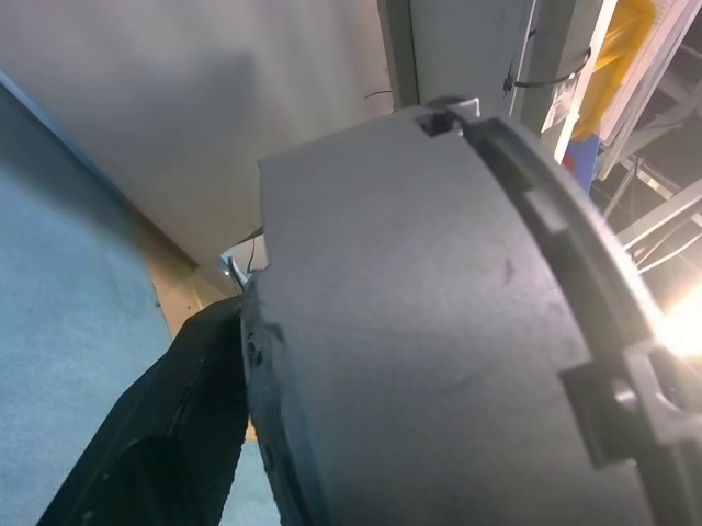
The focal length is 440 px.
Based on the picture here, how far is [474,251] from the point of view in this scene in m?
0.061

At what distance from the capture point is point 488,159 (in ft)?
0.224

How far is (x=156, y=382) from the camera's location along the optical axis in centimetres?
6.8

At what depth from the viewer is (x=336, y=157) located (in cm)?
7.3

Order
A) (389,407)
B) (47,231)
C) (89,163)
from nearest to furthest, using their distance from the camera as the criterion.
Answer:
(389,407) → (47,231) → (89,163)

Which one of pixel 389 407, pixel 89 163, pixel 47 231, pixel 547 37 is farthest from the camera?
pixel 89 163

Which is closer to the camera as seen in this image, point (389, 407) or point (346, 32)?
point (389, 407)

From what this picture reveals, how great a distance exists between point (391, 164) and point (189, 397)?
0.158 feet

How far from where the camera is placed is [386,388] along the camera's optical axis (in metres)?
0.058

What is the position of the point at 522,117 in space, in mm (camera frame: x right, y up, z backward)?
(138, 124, -351)

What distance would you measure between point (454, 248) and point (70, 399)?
27.8 cm

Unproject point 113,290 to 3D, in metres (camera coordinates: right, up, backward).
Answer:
(-0.217, -0.021, -0.386)

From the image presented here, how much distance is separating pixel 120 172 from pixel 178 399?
61.0 cm

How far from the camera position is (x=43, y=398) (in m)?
0.237

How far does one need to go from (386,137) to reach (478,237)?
2.4 cm

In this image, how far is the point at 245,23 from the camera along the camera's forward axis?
52.2 cm

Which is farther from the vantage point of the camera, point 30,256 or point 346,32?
point 346,32

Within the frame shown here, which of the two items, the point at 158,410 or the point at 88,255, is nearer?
the point at 158,410

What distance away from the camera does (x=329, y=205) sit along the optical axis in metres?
0.068

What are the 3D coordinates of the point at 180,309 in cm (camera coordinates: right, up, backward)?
(-20.9, -5.0, -51.8)

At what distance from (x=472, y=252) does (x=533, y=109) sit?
0.327 metres

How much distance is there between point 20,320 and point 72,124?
1.205 feet

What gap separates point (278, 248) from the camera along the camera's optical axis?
66 mm
